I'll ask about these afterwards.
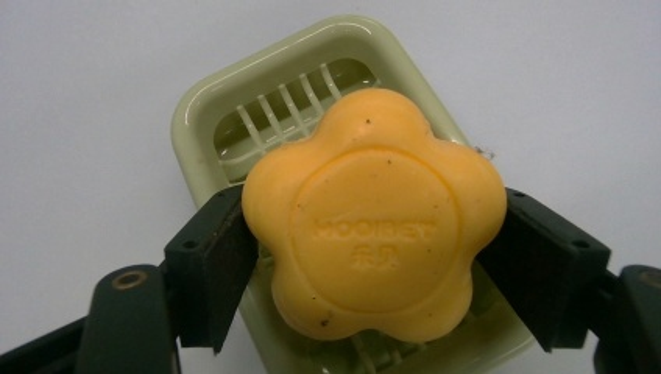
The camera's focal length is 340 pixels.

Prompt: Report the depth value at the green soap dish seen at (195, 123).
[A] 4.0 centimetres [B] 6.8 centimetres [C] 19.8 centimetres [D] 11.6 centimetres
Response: D

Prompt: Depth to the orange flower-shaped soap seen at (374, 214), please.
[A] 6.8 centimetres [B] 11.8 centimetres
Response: A

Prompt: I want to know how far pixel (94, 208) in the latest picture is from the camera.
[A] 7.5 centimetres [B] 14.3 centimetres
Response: B

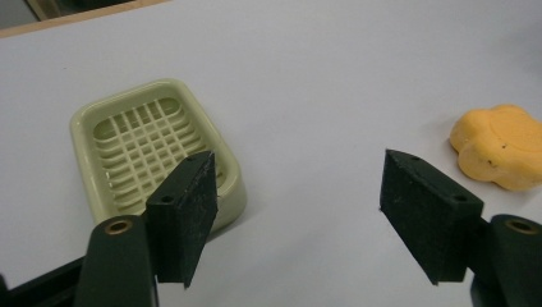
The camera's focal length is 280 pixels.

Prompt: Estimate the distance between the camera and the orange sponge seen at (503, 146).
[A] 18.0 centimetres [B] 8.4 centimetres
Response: A

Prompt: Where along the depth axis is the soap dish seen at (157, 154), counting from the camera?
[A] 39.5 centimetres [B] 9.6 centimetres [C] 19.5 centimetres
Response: C

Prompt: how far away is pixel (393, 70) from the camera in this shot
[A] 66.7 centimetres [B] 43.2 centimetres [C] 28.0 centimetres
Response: C

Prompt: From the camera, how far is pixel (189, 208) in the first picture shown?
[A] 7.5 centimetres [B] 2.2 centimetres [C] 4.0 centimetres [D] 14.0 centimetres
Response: D

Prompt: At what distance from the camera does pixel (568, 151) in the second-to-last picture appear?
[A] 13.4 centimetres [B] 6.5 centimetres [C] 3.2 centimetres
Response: A

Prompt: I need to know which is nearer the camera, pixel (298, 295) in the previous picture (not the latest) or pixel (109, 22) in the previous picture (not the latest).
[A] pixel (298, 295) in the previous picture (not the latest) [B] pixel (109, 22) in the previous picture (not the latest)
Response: A

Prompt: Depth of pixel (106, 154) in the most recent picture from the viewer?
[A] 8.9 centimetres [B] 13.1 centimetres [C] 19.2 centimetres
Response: C

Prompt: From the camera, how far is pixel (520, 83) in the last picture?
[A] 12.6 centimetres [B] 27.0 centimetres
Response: B

